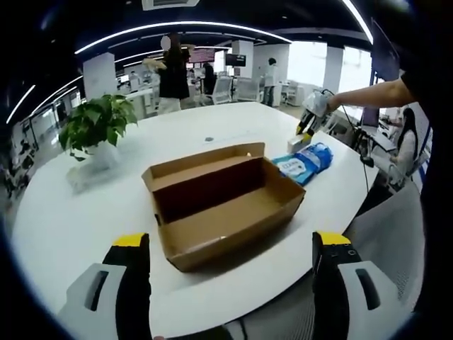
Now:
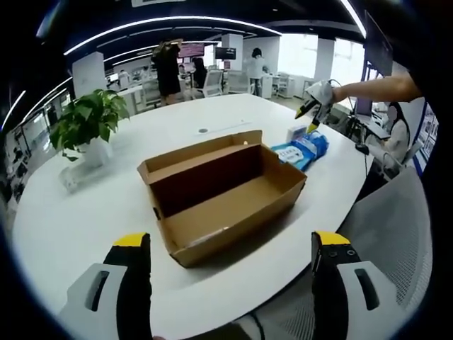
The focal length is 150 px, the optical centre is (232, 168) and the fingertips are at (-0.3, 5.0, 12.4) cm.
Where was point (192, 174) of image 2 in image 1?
[194, 183]
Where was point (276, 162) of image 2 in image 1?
[277, 175]
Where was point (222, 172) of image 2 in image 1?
[223, 183]
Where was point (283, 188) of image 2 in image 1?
[282, 201]
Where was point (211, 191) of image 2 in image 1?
[213, 200]
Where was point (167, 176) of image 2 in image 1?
[170, 184]
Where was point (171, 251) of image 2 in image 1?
[168, 256]
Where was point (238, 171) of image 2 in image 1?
[239, 183]
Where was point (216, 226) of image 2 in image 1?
[215, 234]
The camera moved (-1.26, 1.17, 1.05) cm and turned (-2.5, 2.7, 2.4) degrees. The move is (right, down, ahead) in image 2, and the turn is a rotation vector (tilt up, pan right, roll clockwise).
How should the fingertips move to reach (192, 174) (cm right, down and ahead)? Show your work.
In image 1: (194, 183)
Lens distortion: small
With the camera's turn undone = (194, 183) rotated by (2.5, -2.7, -2.4) degrees = (187, 178)
Shift in x = 187 - 192 = -5 px, too small to triangulate
Estimated depth ~ 30.7 cm
Right of the camera ~ -8.4 cm
Down from the camera ~ 1.3 cm
From the fingertips = (right, down, depth) - fingertips = (-8.4, 1.3, 30.7) - (-0.3, 5.0, 12.4) = (-8.1, -3.7, 18.3) cm
Between the fingers? no
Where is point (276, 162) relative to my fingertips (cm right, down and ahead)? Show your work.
In image 1: (277, 175)
Lens distortion: small
With the camera's turn undone = (277, 175) rotated by (2.5, -2.7, -2.4) degrees = (269, 167)
Shift in x = 269 - 276 = -7 px, too small to triangulate
Estimated depth ~ 35.1 cm
Right of the camera ~ 10.6 cm
Down from the camera ~ -1.5 cm
From the fingertips = (right, down, depth) - fingertips = (10.6, -1.5, 35.1) - (-0.3, 5.0, 12.4) = (10.9, -6.5, 22.7) cm
Between the fingers? no
